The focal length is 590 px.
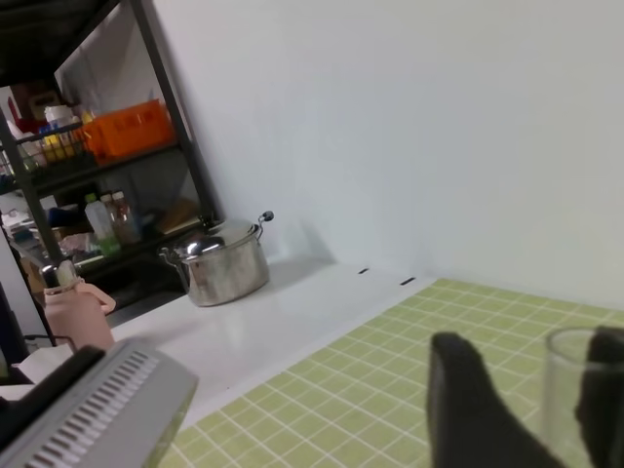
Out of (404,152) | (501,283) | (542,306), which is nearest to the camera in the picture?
(542,306)

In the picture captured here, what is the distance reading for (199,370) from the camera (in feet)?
3.285

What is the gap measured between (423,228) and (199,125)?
2.990 ft

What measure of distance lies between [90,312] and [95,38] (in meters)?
1.433

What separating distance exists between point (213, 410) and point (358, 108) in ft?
1.958

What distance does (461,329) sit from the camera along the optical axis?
86.9 cm

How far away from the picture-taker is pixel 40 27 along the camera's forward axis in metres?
2.012

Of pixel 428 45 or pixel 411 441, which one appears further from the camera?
pixel 428 45

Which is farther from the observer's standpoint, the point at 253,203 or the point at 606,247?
the point at 253,203

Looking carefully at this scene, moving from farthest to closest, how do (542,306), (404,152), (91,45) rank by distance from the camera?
(91,45) → (404,152) → (542,306)

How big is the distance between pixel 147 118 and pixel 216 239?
86.0 centimetres

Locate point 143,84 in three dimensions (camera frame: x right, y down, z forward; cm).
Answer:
(-52.6, -55.2, 198.3)

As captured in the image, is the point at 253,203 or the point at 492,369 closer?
the point at 492,369

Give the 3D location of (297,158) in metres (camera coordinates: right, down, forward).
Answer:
(-0.010, -0.209, 1.349)

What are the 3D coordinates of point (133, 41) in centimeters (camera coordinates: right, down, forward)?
(-54.0, -66.7, 191.0)

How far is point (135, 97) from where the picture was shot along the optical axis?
6.895ft

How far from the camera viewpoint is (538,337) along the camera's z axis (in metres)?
0.787

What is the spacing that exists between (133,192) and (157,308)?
3.627 feet

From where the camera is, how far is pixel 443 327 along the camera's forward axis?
893 millimetres

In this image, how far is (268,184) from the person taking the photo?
152.3cm

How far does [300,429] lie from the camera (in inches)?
28.95

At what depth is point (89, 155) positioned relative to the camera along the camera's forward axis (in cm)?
208.6

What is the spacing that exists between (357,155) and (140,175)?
1443mm
